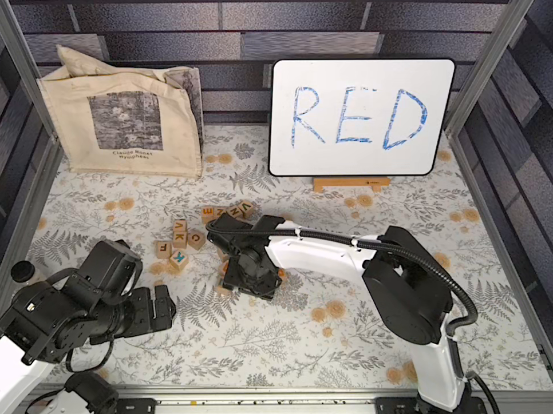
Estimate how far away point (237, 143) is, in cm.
119.0
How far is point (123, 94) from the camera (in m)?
0.98
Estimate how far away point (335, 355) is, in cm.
83.0
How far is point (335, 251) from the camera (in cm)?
57.1
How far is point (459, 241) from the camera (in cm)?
99.7
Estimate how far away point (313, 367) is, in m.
0.82
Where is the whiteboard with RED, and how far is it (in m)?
(330, 117), 0.983 m
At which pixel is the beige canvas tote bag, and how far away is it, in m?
(136, 121), 1.022 m
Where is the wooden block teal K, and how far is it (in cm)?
(178, 259), 93.2 cm
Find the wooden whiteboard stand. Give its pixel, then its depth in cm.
(319, 183), 106.8 cm
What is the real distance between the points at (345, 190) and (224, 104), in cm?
42.7
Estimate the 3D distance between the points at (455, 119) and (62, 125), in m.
1.10
